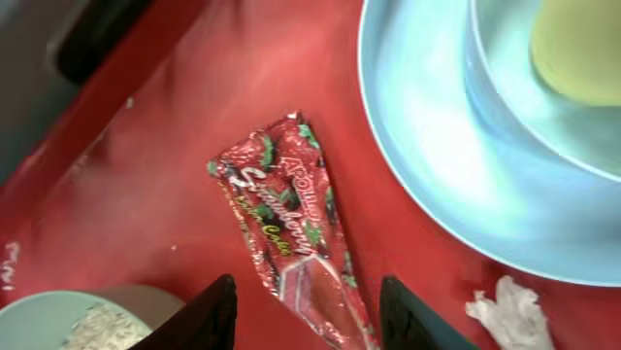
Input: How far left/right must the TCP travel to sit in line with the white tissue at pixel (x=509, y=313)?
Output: Right: 8.5 cm.
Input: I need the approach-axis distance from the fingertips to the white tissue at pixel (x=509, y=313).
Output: 2.3 cm.
